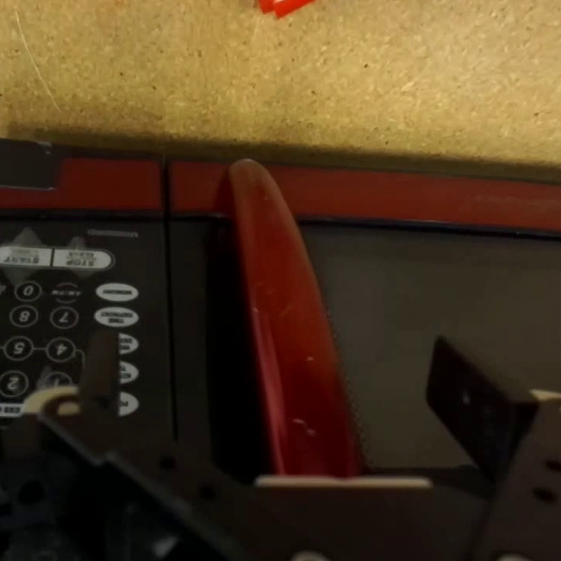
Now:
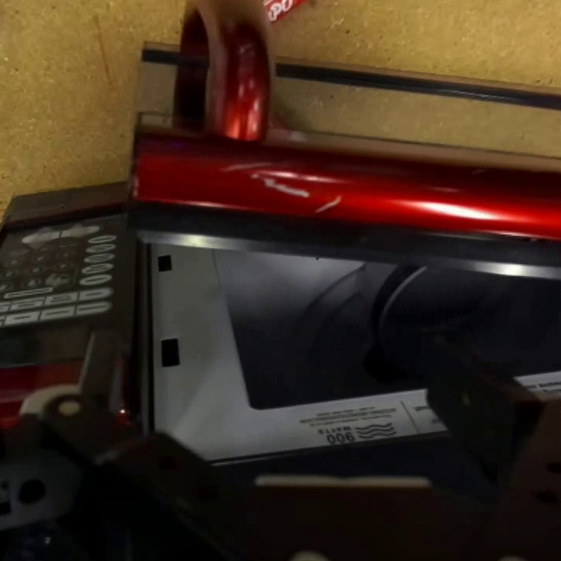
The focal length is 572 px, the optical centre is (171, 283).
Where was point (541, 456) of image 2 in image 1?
on the gripper
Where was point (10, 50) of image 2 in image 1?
out of view
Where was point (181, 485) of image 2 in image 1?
on the gripper
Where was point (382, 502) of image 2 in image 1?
on the gripper
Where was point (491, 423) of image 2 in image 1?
on the gripper
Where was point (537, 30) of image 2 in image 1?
out of view
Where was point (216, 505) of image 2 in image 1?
on the gripper
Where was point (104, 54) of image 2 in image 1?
out of view
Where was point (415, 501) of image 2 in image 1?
on the gripper
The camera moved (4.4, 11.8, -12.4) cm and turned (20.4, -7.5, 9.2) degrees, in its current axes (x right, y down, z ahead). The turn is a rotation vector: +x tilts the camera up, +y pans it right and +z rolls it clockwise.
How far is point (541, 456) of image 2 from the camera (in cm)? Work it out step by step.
Match in image 1: it moves with the camera, so can't triangulate
Depth: about 9.7 cm
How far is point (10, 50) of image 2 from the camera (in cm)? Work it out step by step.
Match in image 1: out of view, so can't triangulate
Depth: about 41.2 cm
